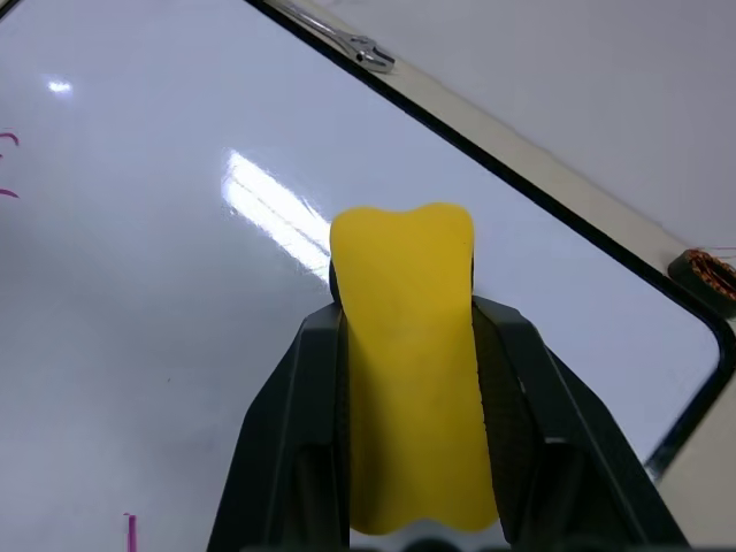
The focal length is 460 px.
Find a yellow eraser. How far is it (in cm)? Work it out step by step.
Position in the image: (407, 367)
Opposite edges: (403, 212), (424, 518)
Apparent size = √((424 − 403)² + (518 − 212)²) = 307 px
True size ≈ 6.1 cm
Depth = focal length × true size ÷ apparent size = 460 × 6.1 ÷ 307 = 9.1 cm
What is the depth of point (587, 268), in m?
0.13
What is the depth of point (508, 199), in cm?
13.4
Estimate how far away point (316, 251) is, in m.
0.13
